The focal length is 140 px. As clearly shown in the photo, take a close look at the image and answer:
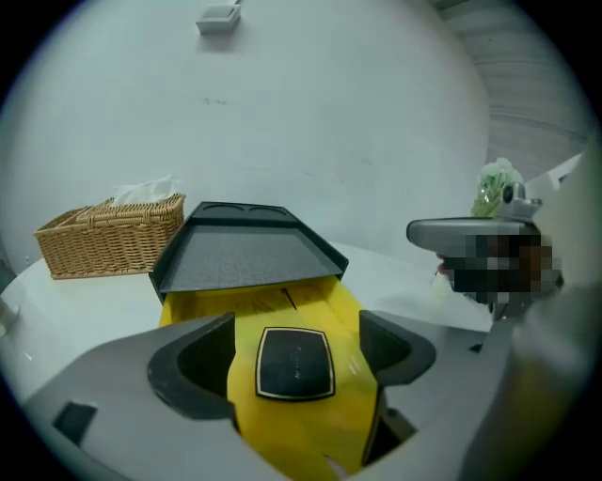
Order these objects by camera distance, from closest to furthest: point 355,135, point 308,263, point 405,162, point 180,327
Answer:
1. point 180,327
2. point 308,263
3. point 355,135
4. point 405,162

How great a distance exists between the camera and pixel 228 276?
13.7cm

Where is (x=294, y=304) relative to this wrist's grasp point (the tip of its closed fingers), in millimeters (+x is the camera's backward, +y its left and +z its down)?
(-77, 17, 35)

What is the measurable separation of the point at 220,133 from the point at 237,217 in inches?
8.92

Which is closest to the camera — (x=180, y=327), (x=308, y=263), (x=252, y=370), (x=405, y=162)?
(x=180, y=327)

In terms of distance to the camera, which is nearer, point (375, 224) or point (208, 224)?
point (208, 224)

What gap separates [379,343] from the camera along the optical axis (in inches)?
2.98

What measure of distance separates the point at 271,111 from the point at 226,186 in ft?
0.712

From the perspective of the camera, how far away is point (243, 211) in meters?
0.275

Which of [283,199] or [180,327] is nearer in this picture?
[180,327]

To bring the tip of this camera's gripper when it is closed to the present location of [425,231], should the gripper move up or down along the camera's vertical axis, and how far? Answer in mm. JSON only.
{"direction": "up", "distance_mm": 63}

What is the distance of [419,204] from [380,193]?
286 millimetres

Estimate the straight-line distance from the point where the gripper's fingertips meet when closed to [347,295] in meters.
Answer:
0.082

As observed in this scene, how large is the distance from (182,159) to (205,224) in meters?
0.219

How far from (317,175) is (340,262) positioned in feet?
0.912

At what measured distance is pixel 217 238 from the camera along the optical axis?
0.190 meters

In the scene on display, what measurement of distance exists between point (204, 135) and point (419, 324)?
18.20 inches

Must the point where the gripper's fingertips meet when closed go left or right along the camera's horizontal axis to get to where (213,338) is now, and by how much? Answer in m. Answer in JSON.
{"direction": "left", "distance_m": 0.063}

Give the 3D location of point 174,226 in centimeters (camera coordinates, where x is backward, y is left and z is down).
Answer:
(-17.7, 19.6, -2.3)

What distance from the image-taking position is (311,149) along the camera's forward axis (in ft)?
1.101

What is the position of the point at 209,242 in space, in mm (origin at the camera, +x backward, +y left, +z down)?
(-175, 125, 2)

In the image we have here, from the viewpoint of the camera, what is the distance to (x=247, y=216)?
0.251m

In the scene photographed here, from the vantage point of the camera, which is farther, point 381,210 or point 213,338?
point 381,210

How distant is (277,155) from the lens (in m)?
0.321

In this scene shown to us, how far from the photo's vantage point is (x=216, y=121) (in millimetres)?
243

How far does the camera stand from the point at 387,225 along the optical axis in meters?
0.535

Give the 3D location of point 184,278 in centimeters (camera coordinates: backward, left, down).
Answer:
(-11.6, 11.5, 3.7)
